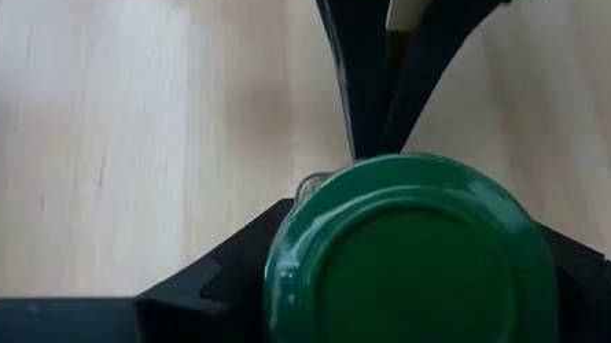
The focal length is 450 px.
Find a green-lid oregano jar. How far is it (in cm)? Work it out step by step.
Location: (413, 270)
Edges: (265, 270), (555, 270)
Size in pixels = 555 − 265 = 290 px
Real size ≈ 4.4 cm
Distance = focal length × real size / size in pixels = 450 × 4.4 / 290 = 6.8 cm
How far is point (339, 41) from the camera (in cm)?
12.3
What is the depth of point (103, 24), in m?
0.221
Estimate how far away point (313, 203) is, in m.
0.070
